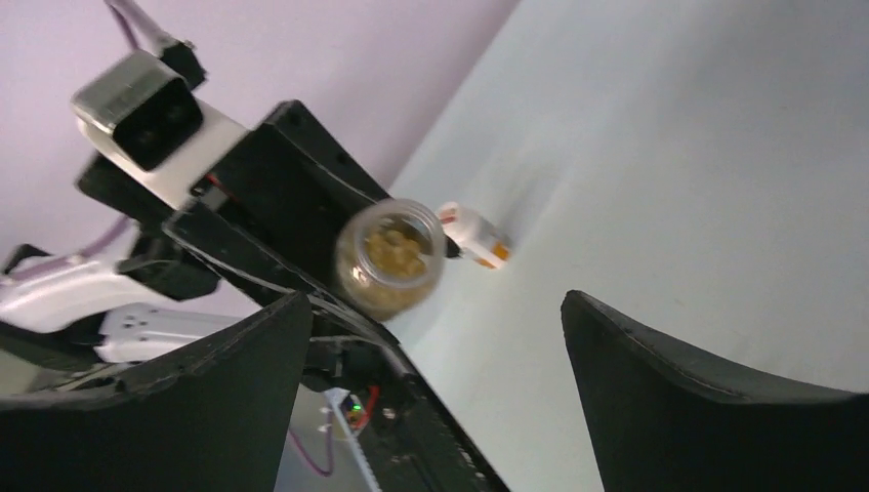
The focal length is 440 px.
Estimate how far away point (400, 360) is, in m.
0.61
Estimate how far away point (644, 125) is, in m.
0.51
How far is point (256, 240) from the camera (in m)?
0.22
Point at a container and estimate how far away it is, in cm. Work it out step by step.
Location: (390, 248)
Edges: (340, 284), (441, 228)
Span in the image = sqrt((441 - 340)^2 + (284 - 228)^2) = 115 px
Physical span: about 5.1 cm
Depth = focal length * physical span / span in the image = 440 * 5.1 / 115 = 19.5 cm
